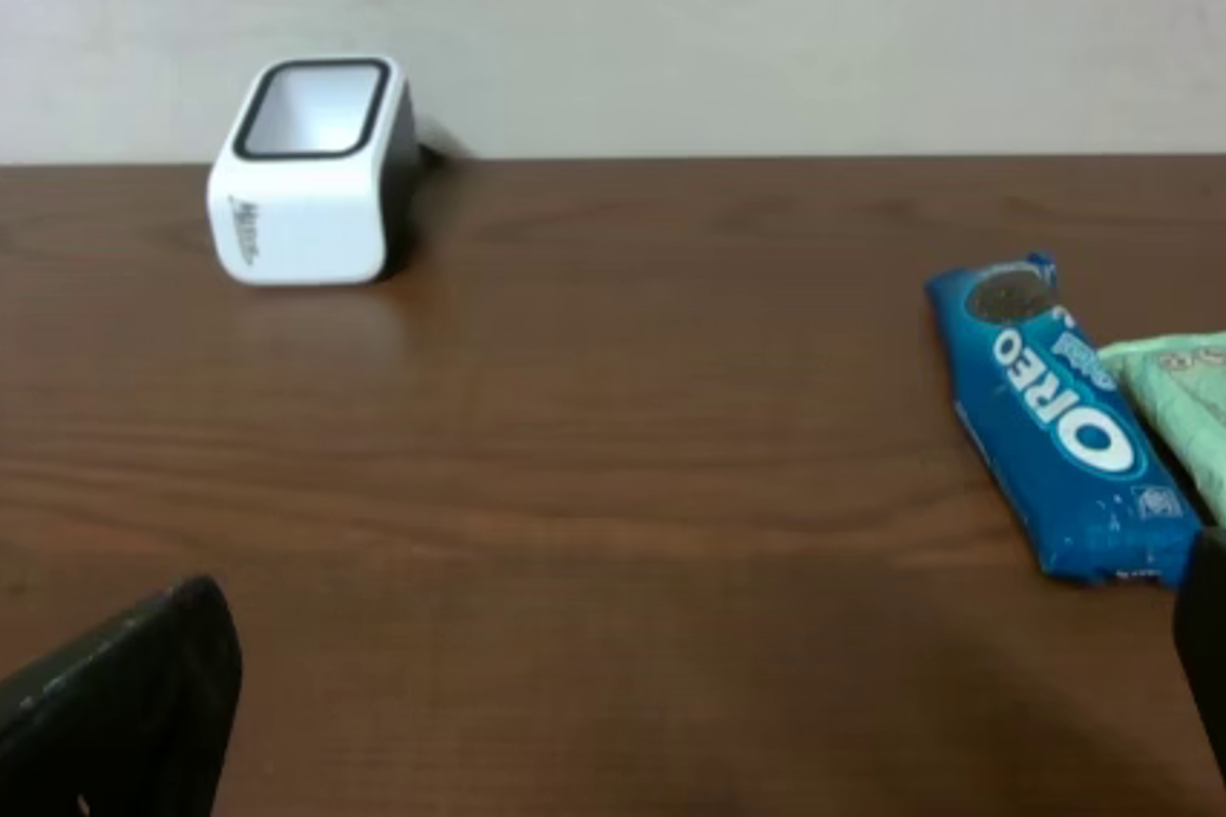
The blue packet is roughly 5.3 centimeters across.
